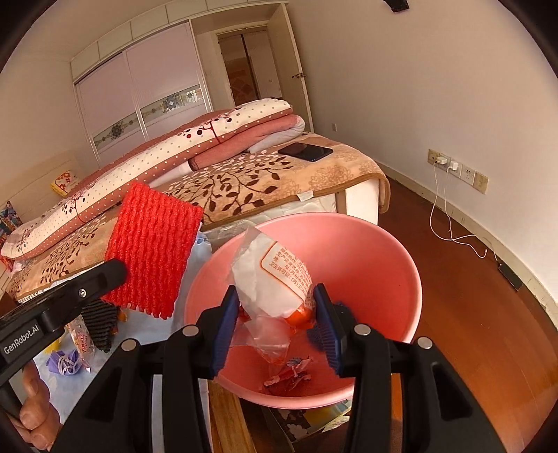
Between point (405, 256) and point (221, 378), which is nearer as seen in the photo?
point (221, 378)

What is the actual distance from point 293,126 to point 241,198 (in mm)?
355

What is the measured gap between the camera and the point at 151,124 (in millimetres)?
2020

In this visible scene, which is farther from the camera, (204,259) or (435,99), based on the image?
(435,99)

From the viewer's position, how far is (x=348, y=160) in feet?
1.48

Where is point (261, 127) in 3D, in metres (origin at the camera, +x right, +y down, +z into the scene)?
(-0.046, -0.330, 0.590)

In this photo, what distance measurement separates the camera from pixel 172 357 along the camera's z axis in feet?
0.20

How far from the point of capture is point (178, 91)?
188.7cm

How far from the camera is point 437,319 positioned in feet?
1.78

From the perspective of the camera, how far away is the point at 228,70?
2569 millimetres

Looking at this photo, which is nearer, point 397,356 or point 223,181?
point 397,356

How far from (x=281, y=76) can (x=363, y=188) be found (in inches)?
120.20

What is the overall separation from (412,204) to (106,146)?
3.31 m

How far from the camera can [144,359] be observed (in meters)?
0.06

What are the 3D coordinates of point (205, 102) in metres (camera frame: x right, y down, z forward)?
(-0.837, -1.565, 2.051)

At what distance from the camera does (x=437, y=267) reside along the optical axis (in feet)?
2.30

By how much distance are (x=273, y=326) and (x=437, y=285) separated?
2.723 feet

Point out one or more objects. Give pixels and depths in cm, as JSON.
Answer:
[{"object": "white plastic wrapper", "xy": [276, 275], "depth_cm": 10.8}, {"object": "pink bucket", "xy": [384, 265], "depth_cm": 21.0}]
